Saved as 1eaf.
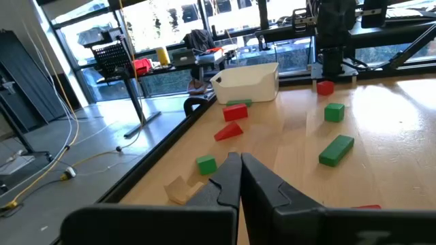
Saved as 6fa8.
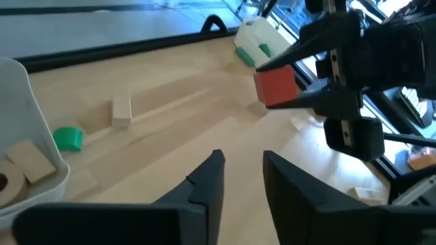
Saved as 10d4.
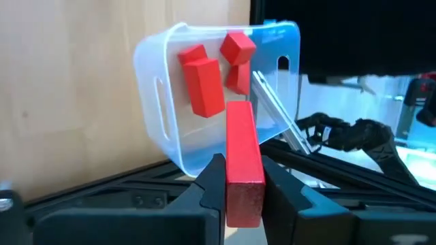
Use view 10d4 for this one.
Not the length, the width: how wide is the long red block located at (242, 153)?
0.014 metres

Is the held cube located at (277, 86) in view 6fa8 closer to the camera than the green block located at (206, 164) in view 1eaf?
yes

